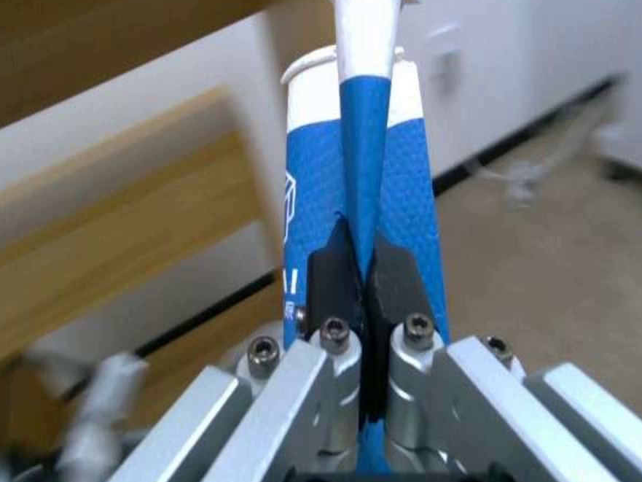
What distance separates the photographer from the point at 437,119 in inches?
40.52

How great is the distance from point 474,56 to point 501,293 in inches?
20.36

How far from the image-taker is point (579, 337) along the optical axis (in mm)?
690

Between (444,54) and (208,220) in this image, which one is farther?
(444,54)

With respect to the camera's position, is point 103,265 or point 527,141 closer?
point 103,265

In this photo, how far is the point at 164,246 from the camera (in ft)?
1.329

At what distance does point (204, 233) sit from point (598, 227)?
3.121ft

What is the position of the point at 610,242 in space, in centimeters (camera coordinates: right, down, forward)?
(68.4, 0.2, 83.0)

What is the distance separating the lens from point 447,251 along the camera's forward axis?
990mm

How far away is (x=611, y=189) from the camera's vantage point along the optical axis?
0.961 m

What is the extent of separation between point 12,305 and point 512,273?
36.93 inches

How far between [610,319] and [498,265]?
0.805 ft

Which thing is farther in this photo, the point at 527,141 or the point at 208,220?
the point at 527,141

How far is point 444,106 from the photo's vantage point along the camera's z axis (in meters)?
1.025

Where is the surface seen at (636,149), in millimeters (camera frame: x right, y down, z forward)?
(784, -170, 872)

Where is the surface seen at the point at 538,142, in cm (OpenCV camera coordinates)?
(72.2, -24.5, 116.7)

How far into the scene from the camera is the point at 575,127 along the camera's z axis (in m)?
1.201

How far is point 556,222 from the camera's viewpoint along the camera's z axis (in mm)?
938

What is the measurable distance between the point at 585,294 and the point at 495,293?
176 mm

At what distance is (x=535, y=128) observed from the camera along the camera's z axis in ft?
3.766

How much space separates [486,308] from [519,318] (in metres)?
0.071
